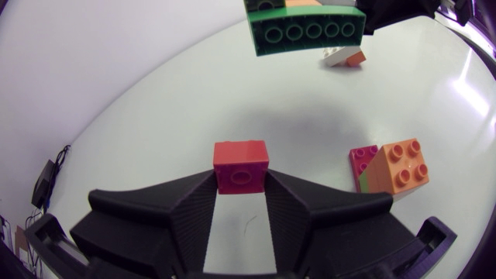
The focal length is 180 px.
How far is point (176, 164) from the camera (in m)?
0.220
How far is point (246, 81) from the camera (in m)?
0.288
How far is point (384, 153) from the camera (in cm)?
7.8
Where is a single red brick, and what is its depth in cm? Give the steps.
Pixel: (240, 165)
Endpoints: (214, 167), (267, 167)
Size in pixels = 267 − 214 = 53 px
Physical size ≈ 3.2 cm
Distance from the camera = focal length × physical size / size in pixels = 180 × 3.2 / 53 = 10.9 cm
